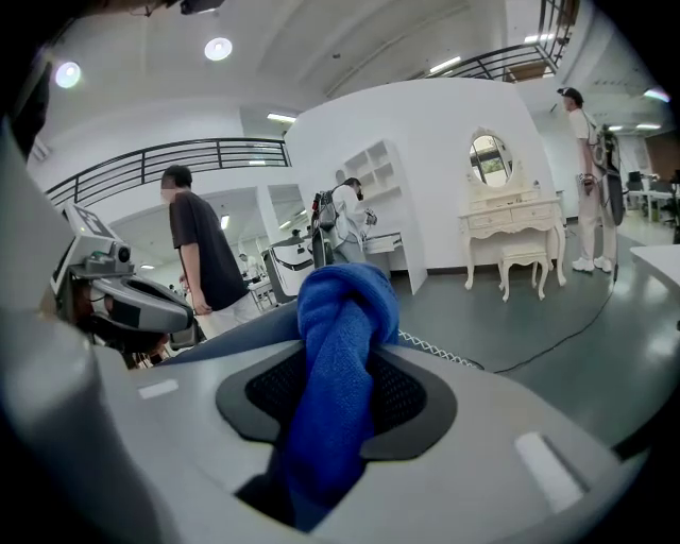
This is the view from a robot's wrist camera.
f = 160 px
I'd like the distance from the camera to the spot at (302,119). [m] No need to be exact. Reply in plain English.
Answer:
Roughly 2.6 metres from the viewpoint.
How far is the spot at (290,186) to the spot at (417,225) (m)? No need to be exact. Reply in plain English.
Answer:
Looks like 2.9 metres.
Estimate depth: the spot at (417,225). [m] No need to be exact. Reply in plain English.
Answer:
I'd estimate 1.9 metres.
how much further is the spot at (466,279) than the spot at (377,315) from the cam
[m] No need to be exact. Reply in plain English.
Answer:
Around 1.4 metres, I think.
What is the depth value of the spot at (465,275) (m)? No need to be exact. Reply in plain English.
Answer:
Roughly 1.6 metres.
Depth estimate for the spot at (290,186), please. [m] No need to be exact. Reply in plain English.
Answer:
About 3.4 metres.
